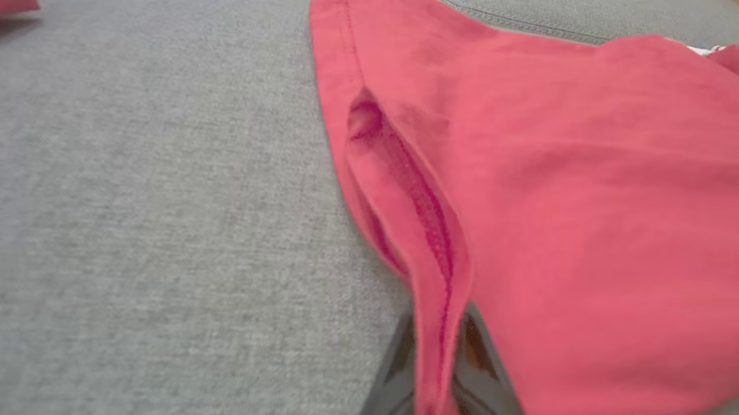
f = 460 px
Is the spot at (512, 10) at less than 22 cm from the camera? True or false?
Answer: False.
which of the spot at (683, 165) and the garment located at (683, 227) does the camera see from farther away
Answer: spot at (683, 165)
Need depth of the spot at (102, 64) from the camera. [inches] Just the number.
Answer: 6.9
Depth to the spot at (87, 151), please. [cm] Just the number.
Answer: 13.8
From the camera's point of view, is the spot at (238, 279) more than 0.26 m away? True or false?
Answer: False.
